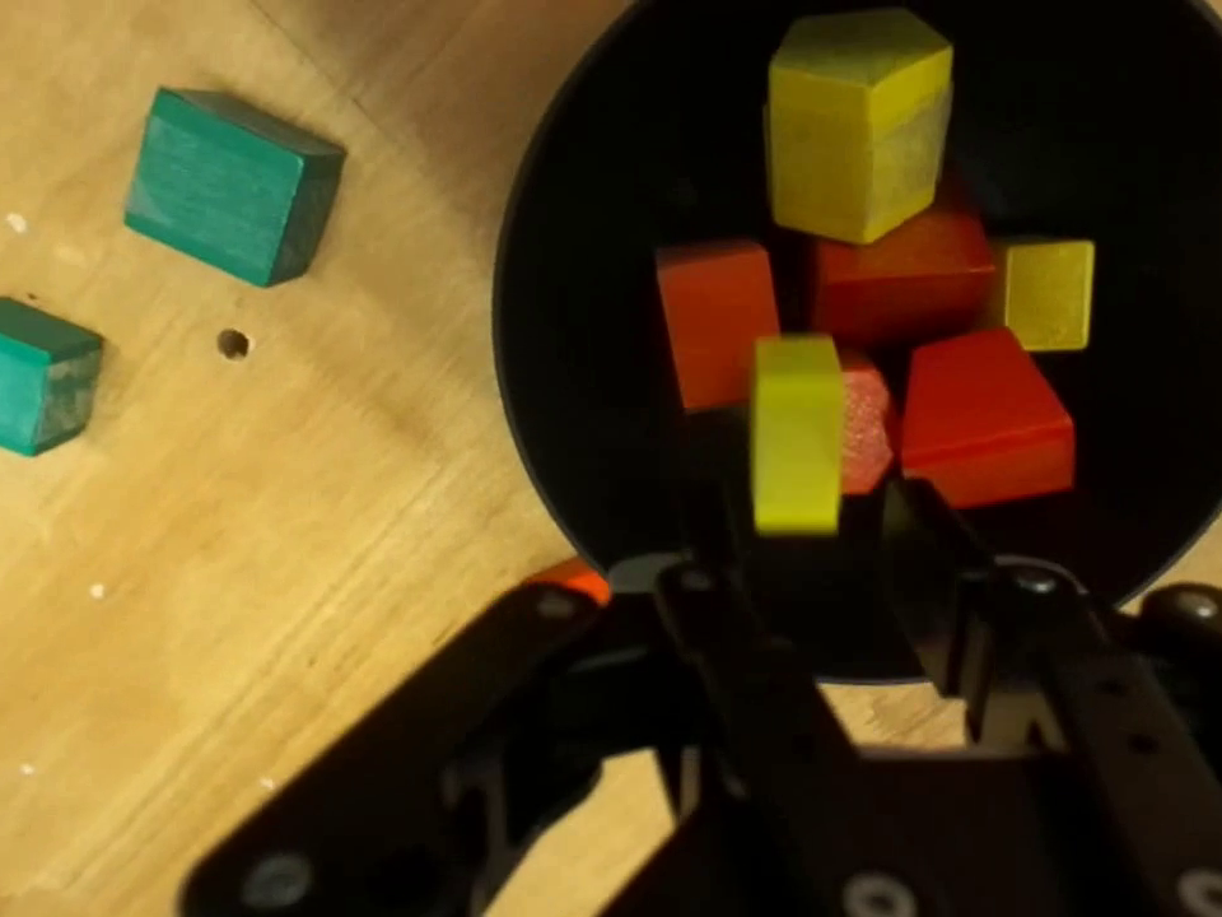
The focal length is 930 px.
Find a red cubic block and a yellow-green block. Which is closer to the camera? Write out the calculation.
Red cubic block: at (719, 310), depth ≈ 22.3 cm
Yellow-green block: at (798, 403), depth ≈ 19.2 cm
Comparison: 19.2 < 22.3
Closer: yellow-green block
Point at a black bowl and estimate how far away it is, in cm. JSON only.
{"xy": [1122, 150], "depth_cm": 21.7}
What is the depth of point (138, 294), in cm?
27.7
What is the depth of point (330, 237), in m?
0.27
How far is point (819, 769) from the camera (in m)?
0.08
